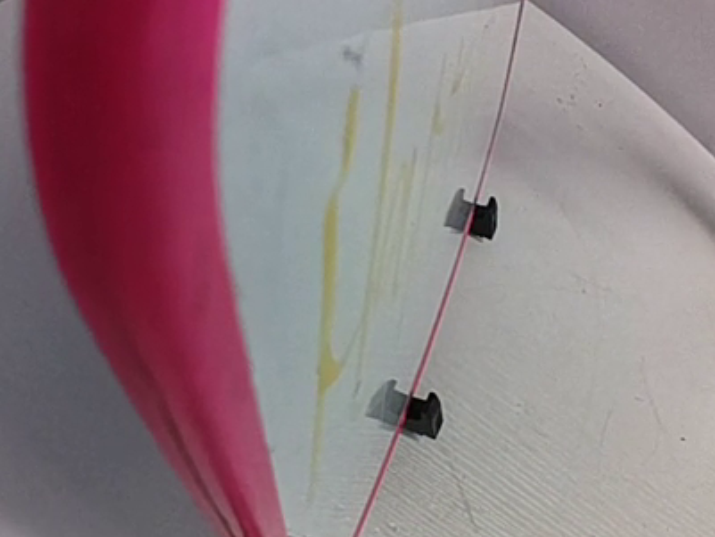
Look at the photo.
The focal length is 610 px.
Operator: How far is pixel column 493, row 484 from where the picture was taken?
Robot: About 13.2 inches.
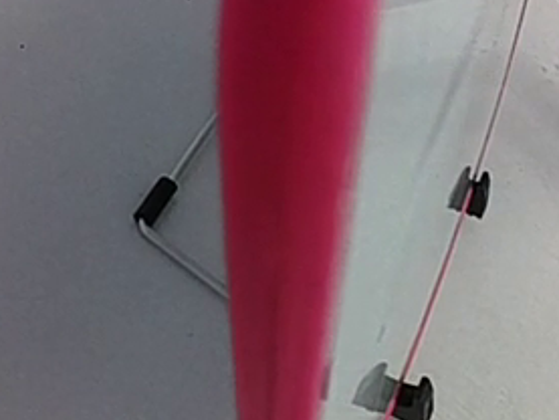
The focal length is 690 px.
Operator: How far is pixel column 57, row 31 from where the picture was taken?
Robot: About 14.4 inches.
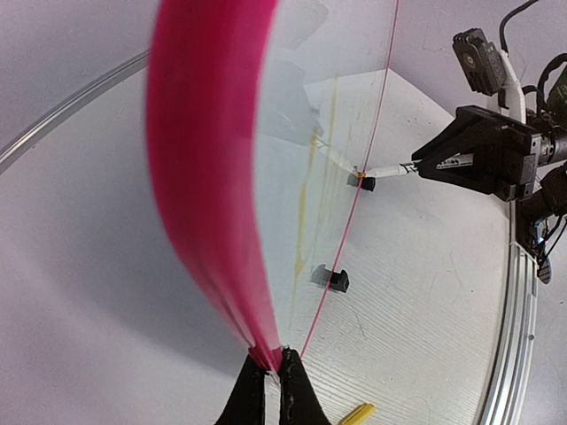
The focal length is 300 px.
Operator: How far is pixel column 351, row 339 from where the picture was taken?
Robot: About 11.8 inches.
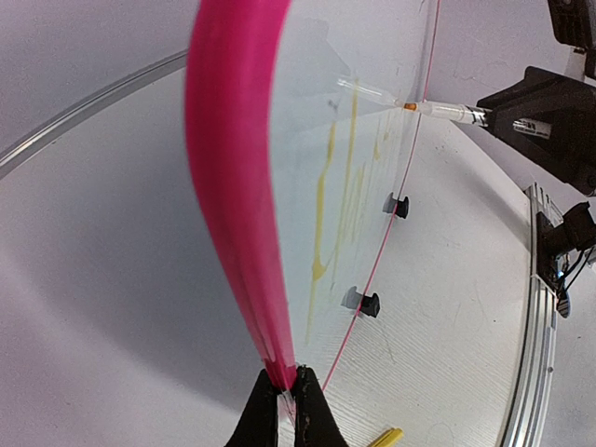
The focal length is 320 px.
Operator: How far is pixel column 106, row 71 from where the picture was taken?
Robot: About 14.4 inches.
